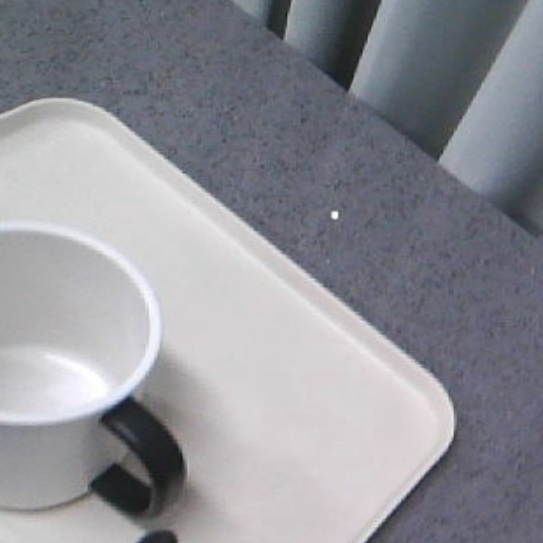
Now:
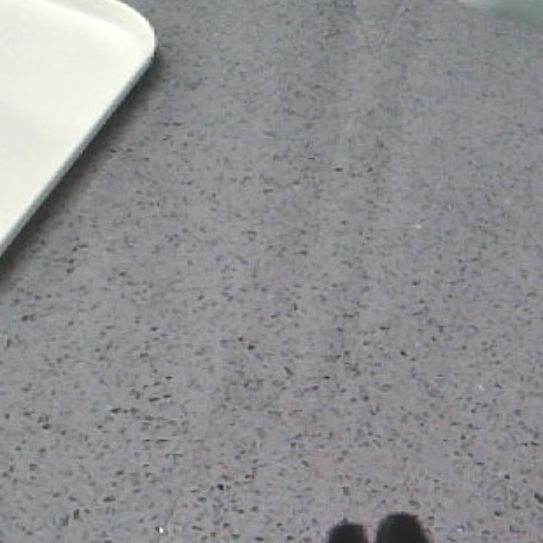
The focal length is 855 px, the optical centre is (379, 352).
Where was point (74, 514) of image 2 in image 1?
out of view
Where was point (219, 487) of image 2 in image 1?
out of view
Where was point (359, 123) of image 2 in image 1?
out of view
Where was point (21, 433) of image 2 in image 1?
out of view
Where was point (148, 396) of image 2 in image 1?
out of view
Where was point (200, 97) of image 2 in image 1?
[474, 490]
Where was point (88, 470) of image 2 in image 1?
out of view
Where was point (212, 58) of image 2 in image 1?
[497, 441]
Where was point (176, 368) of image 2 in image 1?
out of view
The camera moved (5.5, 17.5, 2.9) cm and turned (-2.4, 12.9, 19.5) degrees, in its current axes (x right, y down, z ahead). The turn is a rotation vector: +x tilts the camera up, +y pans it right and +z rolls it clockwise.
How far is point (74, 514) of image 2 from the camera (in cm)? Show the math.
Same point in image 1: out of view, so can't triangulate
Depth by eye ≈ 26.7 cm
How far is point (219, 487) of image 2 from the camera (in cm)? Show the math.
Same point in image 1: out of view, so can't triangulate
Depth by eye ≈ 28.5 cm
